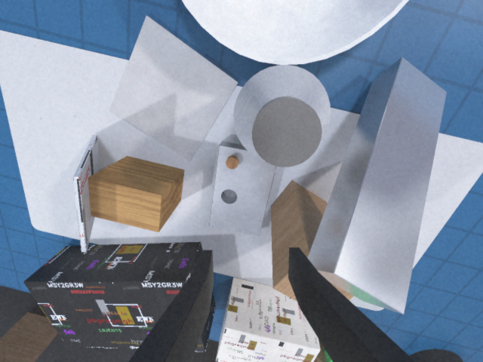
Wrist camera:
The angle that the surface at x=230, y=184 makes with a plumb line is 90°.
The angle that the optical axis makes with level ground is 65°.
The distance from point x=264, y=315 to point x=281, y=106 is 0.290 m.
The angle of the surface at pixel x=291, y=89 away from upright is 29°.
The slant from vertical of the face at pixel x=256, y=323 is 0°.
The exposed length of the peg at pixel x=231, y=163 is 0.007 m.
